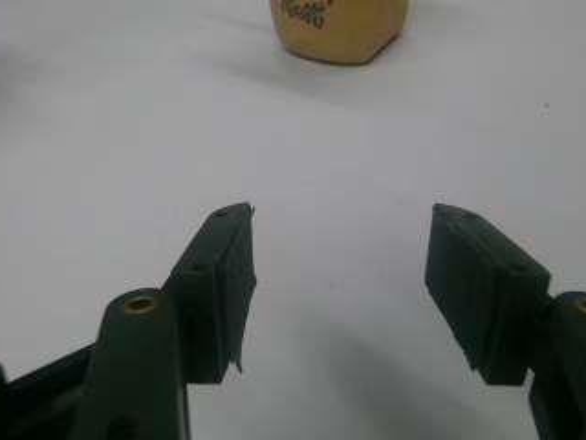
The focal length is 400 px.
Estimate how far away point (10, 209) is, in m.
0.210
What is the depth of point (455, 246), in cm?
8.7
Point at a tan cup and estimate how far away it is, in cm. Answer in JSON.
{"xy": [332, 32], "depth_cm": 22.4}
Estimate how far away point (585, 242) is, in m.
0.141
